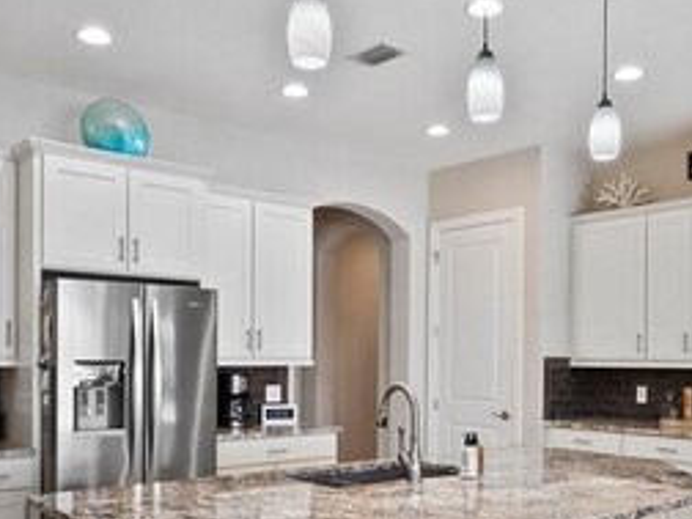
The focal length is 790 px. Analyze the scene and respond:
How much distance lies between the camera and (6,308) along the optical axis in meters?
4.24

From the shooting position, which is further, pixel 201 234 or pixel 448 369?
pixel 448 369

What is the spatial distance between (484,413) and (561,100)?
2301 mm

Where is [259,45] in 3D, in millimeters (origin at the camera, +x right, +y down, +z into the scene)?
(-417, -1021, 4112)

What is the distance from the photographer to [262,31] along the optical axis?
3950 millimetres

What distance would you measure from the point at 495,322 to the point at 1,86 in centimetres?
351

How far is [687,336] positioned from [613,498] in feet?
9.81

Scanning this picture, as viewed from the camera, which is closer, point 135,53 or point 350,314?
point 135,53

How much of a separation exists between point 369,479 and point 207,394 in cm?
164

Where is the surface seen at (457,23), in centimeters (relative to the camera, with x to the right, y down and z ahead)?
(51, -105, 381)

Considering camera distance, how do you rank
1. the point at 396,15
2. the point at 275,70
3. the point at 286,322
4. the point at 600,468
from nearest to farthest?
the point at 600,468 → the point at 396,15 → the point at 275,70 → the point at 286,322

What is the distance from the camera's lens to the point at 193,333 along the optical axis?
4.38 m

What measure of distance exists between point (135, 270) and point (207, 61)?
45.9 inches

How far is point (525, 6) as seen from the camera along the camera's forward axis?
3609 mm

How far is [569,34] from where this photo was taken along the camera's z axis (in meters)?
3.91

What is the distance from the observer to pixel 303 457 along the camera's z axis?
4.95 m

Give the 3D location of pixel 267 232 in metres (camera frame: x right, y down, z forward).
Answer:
(-0.51, -0.15, 5.32)

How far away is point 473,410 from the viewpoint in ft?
19.3

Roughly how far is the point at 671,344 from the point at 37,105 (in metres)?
4.15

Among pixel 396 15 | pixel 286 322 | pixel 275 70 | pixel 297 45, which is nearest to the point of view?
pixel 297 45

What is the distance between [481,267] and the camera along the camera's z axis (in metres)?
5.98

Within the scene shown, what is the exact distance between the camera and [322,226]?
24.7 ft

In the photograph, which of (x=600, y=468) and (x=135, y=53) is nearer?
(x=600, y=468)
